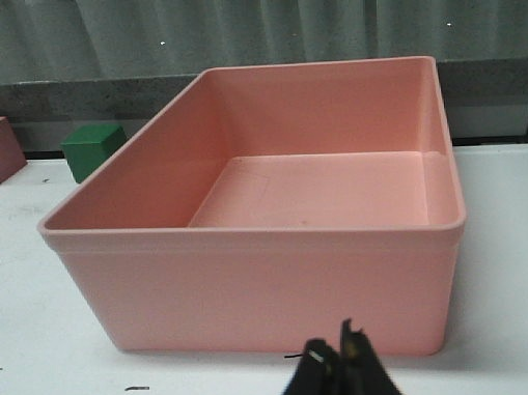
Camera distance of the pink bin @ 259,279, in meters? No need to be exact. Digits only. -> 0.29
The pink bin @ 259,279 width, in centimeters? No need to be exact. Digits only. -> 24
